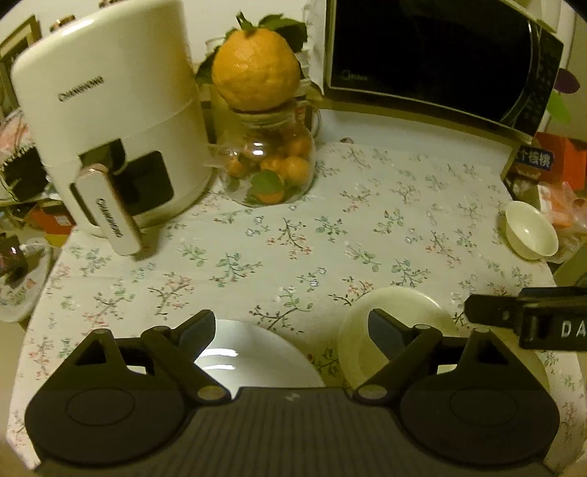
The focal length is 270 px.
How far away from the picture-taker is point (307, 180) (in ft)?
1.17

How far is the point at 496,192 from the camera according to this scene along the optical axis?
408 millimetres

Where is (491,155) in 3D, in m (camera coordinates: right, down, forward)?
(0.438, -0.206, 0.452)

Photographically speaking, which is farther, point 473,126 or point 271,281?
point 473,126

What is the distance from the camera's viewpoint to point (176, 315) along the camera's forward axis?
0.26 meters

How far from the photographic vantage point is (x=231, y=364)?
209mm

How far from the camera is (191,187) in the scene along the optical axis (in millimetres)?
333

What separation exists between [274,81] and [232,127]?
0.314 ft

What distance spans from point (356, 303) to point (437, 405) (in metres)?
0.18

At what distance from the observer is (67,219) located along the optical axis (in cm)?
67.0

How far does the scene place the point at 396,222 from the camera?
34.5 centimetres

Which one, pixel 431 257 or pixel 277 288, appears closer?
pixel 277 288

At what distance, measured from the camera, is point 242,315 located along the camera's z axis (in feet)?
0.86

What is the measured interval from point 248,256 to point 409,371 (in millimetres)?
253

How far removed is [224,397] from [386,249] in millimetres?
293

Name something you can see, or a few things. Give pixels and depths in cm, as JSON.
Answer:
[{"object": "large orange", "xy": [255, 70], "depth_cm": 21.9}, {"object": "white plate", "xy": [257, 356], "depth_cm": 20.5}, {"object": "white Changhong air fryer", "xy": [110, 121], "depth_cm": 20.8}]

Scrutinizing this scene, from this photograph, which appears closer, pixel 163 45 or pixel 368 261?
pixel 163 45

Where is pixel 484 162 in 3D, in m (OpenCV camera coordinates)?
(0.425, -0.191, 0.468)
